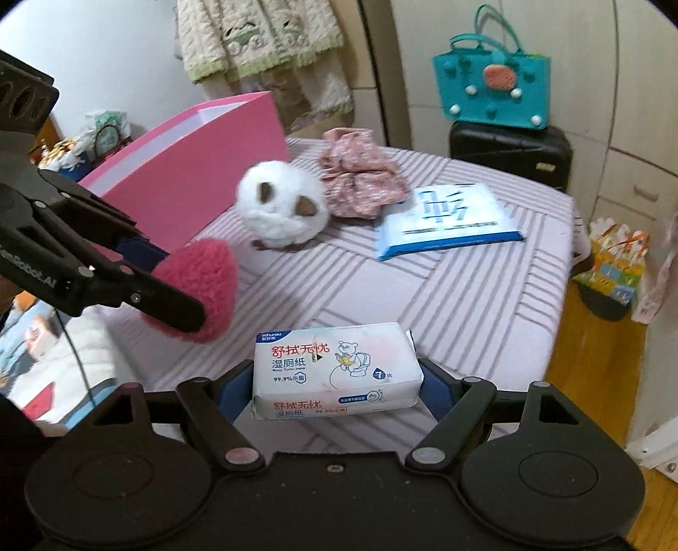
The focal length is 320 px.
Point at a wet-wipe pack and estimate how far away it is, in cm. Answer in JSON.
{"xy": [321, 371], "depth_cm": 13.7}
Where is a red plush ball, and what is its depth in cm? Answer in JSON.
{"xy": [203, 270], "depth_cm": 15.2}
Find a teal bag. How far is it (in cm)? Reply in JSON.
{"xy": [495, 84], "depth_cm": 55.5}
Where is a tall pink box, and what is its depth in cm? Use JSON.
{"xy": [175, 179], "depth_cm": 28.5}
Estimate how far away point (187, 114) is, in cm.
42.6
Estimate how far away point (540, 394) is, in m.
0.079
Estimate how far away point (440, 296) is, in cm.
21.2
